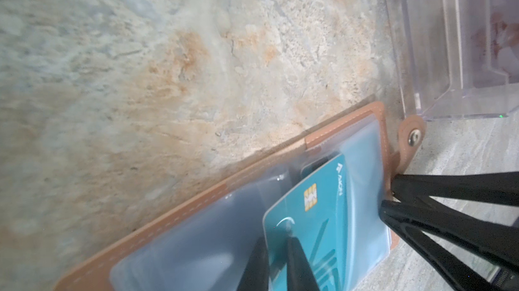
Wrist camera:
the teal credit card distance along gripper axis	13 mm
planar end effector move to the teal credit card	Right by 16 mm, up by 2 mm
